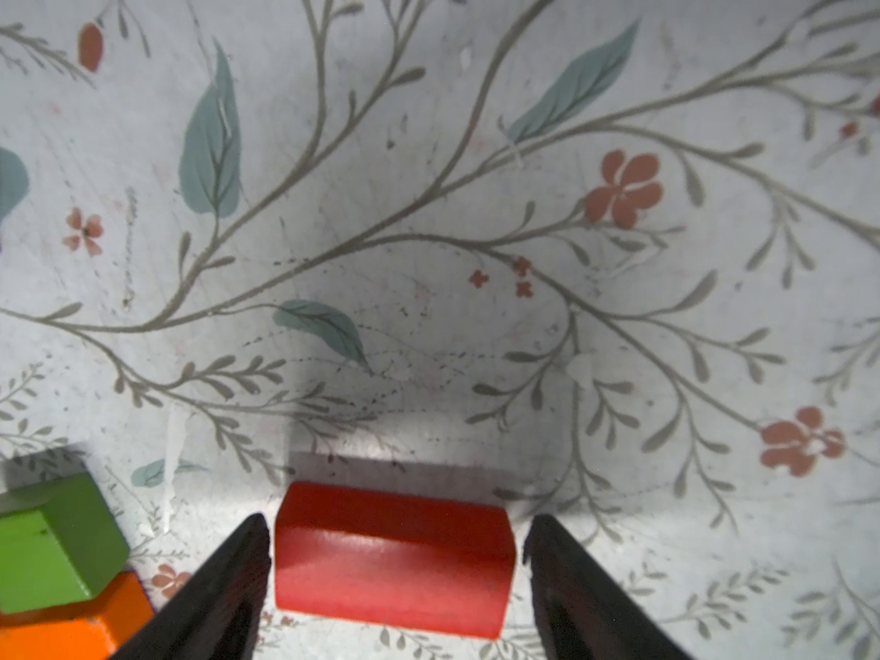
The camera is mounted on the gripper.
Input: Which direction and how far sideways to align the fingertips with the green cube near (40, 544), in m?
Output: I'd say 0.098 m left.
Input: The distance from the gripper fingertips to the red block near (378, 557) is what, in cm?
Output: Close to 0.9 cm.
